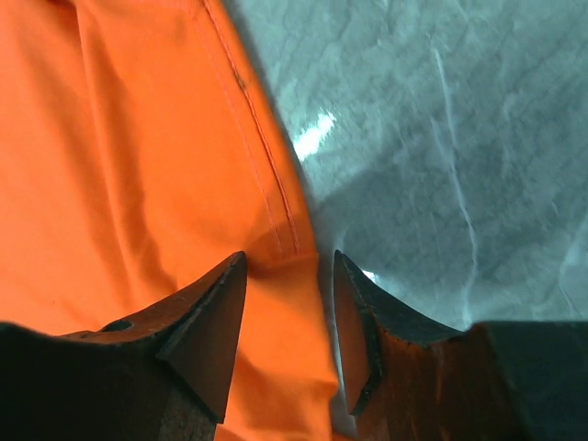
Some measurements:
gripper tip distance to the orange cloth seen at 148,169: 83 millimetres
